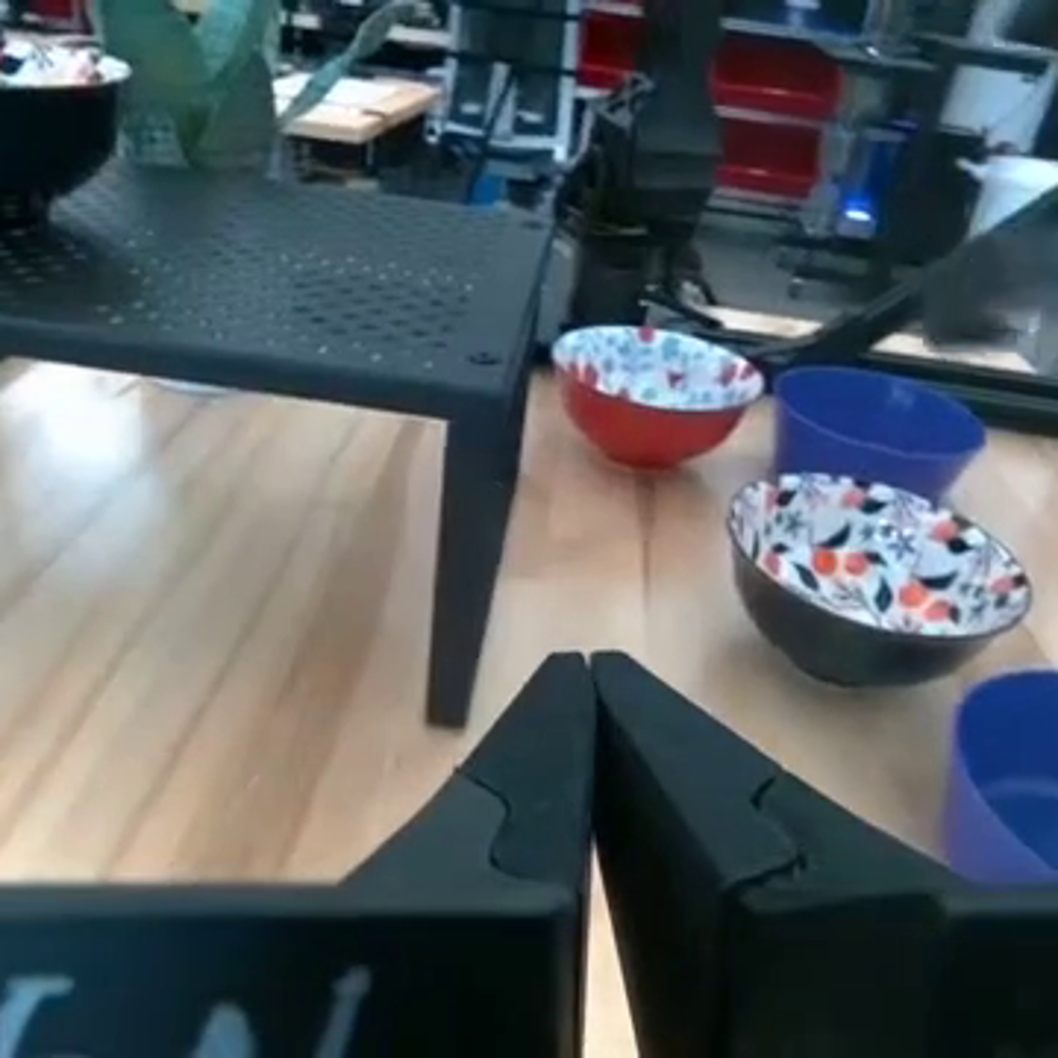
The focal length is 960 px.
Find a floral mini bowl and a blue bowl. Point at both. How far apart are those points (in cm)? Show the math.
Floral mini bowl: at (653, 409), depth ≈ 48.3 cm
Blue bowl: at (856, 409), depth ≈ 56.4 cm
Offset in the image plane ≈ 13.3 cm
Depth offset = 56.4 - 48.3 = 8.1 cm
Distance = √(offset in the image plane² + depth offset²) = √(13.3² + 8.1²) = 15.6 cm
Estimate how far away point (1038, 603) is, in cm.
46.9
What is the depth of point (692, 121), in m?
0.58
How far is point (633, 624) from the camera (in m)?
0.41
